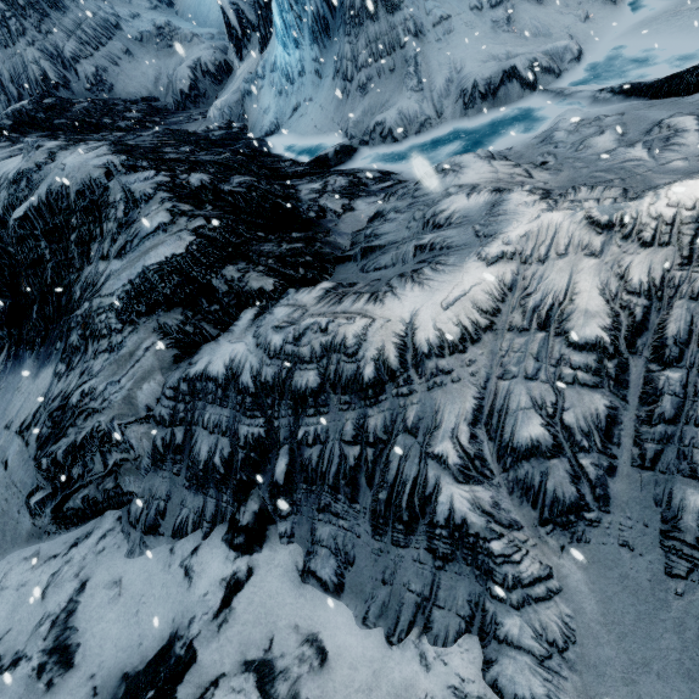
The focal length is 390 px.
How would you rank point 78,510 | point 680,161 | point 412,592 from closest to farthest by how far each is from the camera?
point 412,592, point 680,161, point 78,510

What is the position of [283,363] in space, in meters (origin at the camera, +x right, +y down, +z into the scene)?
(-0.64, 0.14, 3.86)

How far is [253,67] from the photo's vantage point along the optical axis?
1370 cm

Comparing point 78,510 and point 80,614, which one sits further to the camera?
point 78,510

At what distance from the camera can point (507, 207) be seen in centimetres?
385

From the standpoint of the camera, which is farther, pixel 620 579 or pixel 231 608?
pixel 231 608

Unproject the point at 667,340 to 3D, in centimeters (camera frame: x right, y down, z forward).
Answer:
(228, -7, 268)

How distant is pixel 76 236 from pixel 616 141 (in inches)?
316

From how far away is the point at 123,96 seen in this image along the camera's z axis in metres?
17.1

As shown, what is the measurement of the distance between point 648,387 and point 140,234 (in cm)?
608

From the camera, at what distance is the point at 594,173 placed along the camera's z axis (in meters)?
4.62

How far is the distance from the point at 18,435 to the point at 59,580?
2439 mm

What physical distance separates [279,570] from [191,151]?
8.84 m

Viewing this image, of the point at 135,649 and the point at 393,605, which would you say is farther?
the point at 135,649

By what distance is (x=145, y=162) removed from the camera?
249 inches

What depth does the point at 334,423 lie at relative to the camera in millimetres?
3621

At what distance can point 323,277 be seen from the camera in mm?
5609

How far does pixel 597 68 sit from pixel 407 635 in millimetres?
10212

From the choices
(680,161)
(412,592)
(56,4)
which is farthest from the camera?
(56,4)

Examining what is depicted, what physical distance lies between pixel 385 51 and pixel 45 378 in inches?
370

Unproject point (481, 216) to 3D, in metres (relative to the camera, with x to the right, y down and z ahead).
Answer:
(1.41, -1.42, 4.07)

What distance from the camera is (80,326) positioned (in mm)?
5524

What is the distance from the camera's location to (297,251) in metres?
5.66
